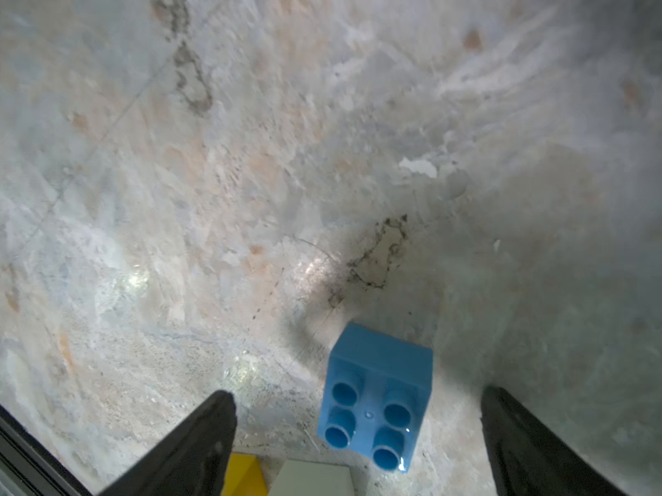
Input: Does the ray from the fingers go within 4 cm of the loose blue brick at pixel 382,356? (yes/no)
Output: Yes.
